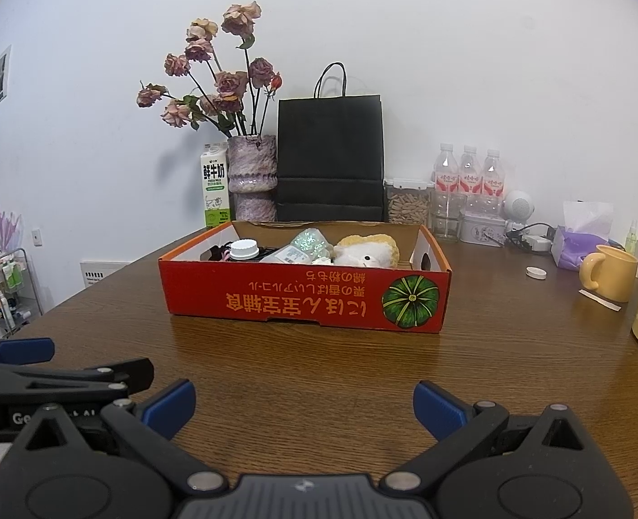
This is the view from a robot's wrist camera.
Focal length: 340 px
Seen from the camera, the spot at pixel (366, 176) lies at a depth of 774 millimetres.
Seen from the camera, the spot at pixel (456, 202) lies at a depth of 764 millimetres.
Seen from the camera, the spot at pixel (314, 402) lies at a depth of 253 millimetres.
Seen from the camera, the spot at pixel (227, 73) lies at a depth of 673 millimetres.
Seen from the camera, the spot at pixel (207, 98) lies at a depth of 776 millimetres.
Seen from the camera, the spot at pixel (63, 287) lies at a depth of 1338 millimetres.
